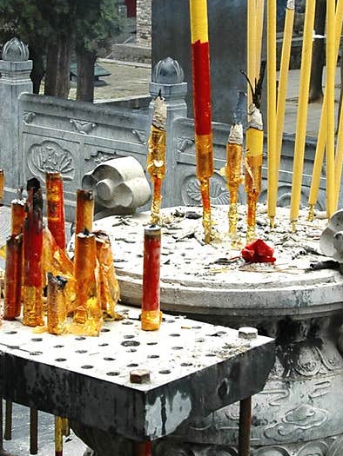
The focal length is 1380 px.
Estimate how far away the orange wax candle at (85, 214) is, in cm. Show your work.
Opposite edges: (85, 189), (84, 233)
Actual size ≈ 15.7 cm
Apparent size = sqrt((85 - 84)^2 + (233 - 189)^2) = 44 px
Depth = focal length * actual size / apparent size = 1380 * 15.7 / 44 = 492.4 cm
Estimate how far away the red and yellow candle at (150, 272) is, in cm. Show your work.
Opposite edges: (151, 225), (150, 331)
Actual size ≈ 35.8 cm
Apparent size = sqrt((151 - 150)^2 + (331 - 225)^2) = 106 px
Depth = focal length * actual size / apparent size = 1380 * 35.8 / 106 = 466.1 cm
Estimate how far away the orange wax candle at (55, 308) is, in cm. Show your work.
Opposite edges: (57, 275), (56, 335)
Actual size ≈ 20.4 cm
Apparent size = sqrt((57 - 56)^2 + (335 - 275)^2) = 60 px
Depth = focal length * actual size / apparent size = 1380 * 20.4 / 60 = 469.2 cm
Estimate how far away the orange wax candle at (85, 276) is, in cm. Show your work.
Opposite edges: (87, 231), (87, 335)
Actual size ≈ 35.5 cm
Apparent size = 335 - 231 = 104 px
Depth = focal length * actual size / apparent size = 1380 * 35.5 / 104 = 471.1 cm
